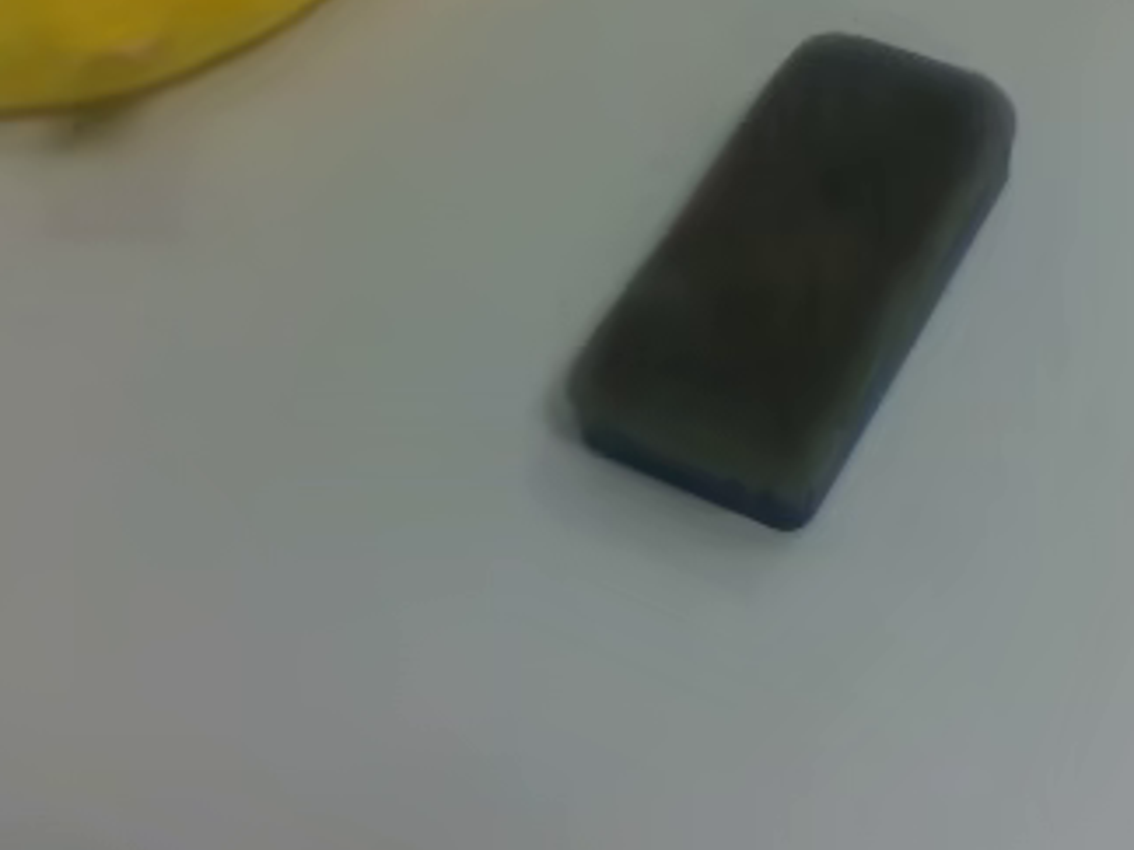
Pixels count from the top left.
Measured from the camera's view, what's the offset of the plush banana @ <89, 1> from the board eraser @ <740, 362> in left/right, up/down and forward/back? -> left 14.2 centimetres, then up 7.8 centimetres, then forward 4.8 centimetres
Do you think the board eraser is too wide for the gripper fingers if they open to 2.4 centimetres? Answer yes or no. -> yes
